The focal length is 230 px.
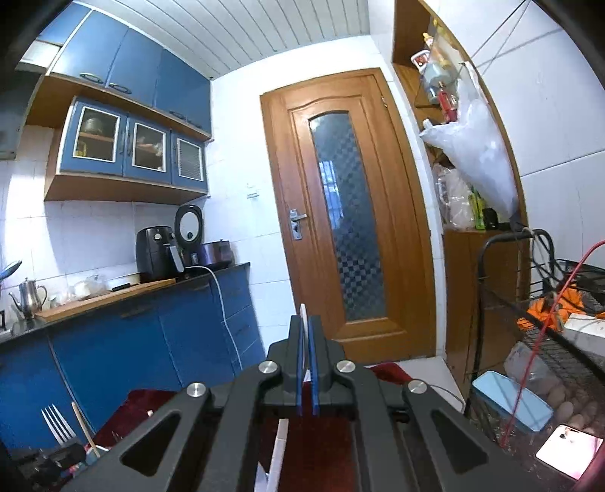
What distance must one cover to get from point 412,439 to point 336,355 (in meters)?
0.048

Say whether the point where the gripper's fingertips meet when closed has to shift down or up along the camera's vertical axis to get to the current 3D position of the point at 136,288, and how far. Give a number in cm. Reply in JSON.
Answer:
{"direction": "down", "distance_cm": 5.9}

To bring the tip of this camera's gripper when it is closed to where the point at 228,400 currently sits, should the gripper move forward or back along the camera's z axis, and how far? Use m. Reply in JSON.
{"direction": "back", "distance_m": 0.067}

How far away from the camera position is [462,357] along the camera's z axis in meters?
0.849

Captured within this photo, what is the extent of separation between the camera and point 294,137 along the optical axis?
1.284 meters

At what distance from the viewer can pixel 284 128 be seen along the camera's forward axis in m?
1.288

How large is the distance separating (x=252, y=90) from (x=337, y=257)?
4.439ft

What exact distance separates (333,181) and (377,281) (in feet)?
2.073

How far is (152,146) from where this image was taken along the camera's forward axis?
0.971 meters

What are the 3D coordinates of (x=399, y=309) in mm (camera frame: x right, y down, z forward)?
(567, 276, 1273)

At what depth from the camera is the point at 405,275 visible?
4.078ft

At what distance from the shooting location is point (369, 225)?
1.265 meters

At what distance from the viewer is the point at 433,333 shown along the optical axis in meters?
1.225

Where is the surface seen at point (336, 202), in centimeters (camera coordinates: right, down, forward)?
(18.9, -34.6, 128.7)

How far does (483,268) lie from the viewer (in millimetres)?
326

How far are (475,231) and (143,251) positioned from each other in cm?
147.9

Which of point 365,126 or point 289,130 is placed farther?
point 289,130

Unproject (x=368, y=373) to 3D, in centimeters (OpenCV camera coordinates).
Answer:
(2.4, 4.0, 7.5)

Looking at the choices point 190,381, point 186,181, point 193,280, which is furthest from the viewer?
point 186,181

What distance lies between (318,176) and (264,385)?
1.332m

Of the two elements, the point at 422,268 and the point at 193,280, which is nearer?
the point at 193,280

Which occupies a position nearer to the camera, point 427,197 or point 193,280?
point 193,280

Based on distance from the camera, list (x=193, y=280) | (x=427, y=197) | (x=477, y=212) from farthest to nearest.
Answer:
(x=427, y=197) → (x=193, y=280) → (x=477, y=212)

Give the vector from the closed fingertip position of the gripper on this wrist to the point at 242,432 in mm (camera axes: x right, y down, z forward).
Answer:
(-18, 11, -79)

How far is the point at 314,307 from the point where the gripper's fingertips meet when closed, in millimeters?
1279

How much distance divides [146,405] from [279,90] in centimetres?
175.1

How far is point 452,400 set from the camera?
804mm
